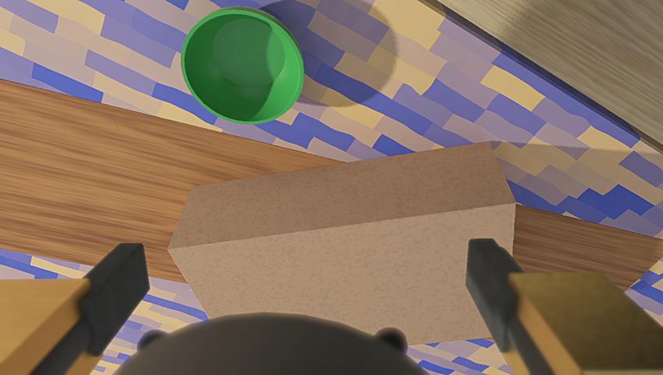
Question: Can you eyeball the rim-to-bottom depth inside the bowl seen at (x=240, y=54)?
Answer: 2.7 cm

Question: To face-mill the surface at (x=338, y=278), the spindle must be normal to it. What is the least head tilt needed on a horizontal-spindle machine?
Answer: 90°

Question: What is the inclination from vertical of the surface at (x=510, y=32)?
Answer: 90°

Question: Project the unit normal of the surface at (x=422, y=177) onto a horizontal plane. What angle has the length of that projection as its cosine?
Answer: 0°

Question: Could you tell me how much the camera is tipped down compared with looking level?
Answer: 51°

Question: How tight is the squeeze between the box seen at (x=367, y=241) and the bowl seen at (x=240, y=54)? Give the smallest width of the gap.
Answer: 6.9 cm

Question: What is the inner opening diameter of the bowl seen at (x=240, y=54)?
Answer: 7.6 cm

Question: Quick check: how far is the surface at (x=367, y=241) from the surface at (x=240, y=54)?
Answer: 16.3 cm

